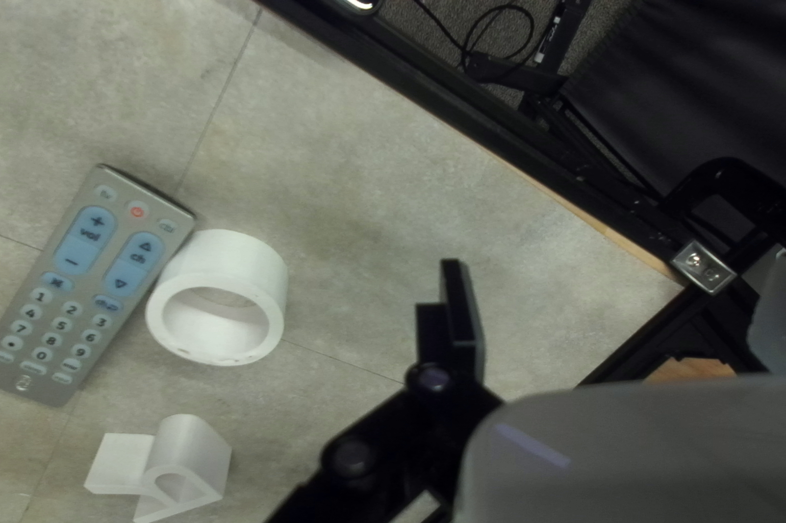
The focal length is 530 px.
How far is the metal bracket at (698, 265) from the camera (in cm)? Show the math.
True span ≈ 3.4 cm
Endpoints: (680, 250), (724, 286)
Apparent span = √((724 - 680)² + (286 - 250)²) = 57 px
Distance = focal length × true span / apparent span = 530 × 3.4 / 57 = 31.6 cm
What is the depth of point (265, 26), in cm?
22.2
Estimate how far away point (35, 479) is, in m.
0.38
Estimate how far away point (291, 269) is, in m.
0.30
